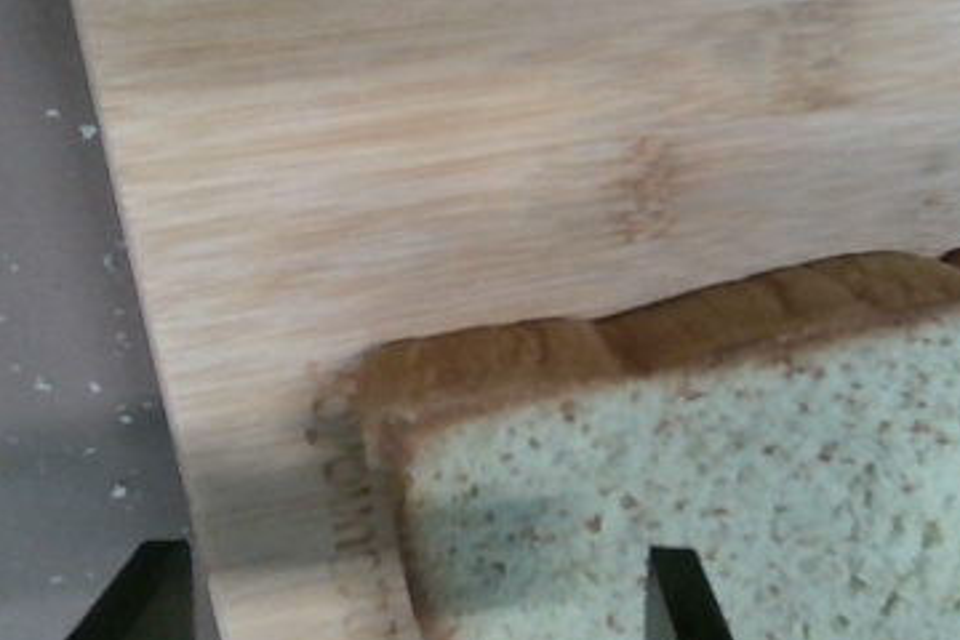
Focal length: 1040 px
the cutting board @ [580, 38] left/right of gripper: right
